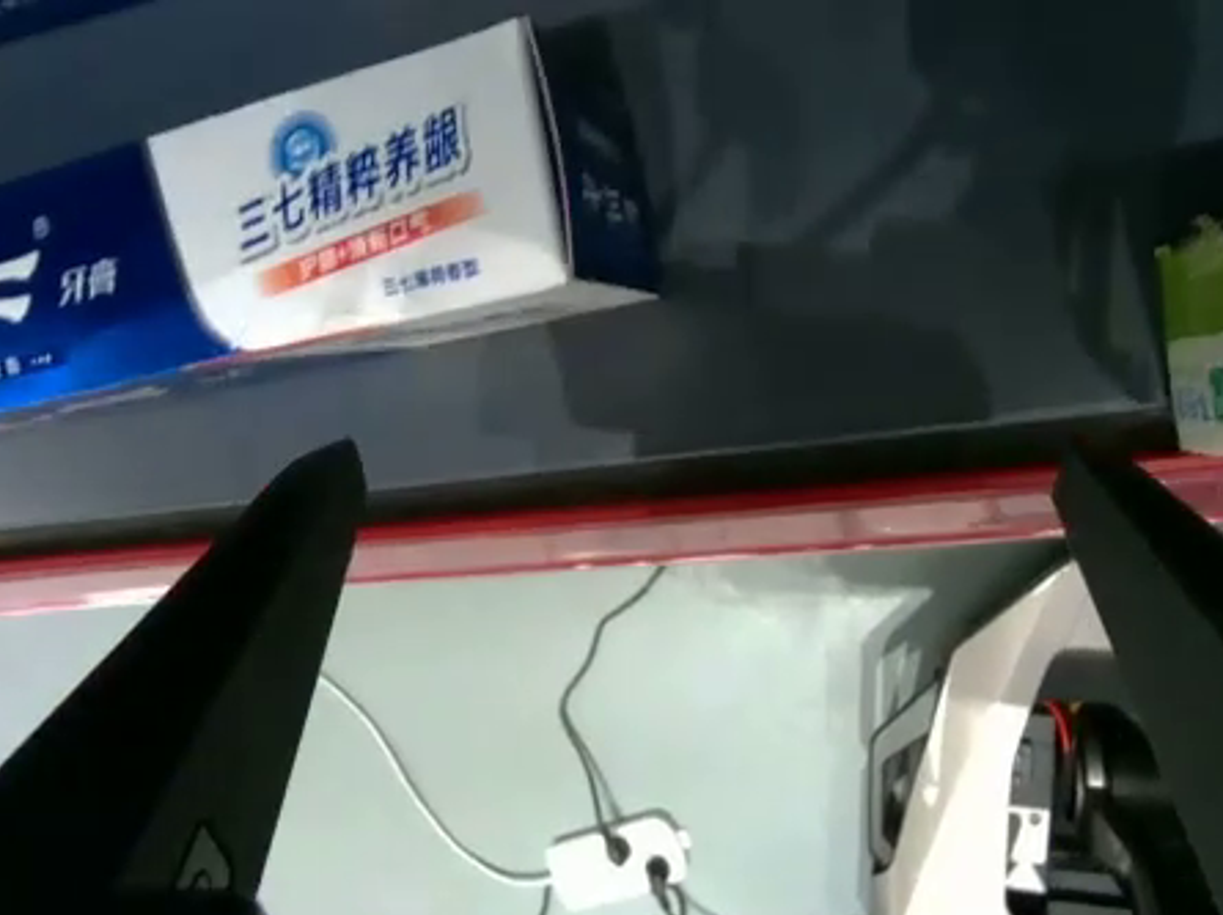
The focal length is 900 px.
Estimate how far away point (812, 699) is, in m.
1.067
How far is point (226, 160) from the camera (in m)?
0.149
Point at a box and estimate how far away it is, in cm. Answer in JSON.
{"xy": [394, 210], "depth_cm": 14.1}
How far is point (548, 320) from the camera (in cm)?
20.0
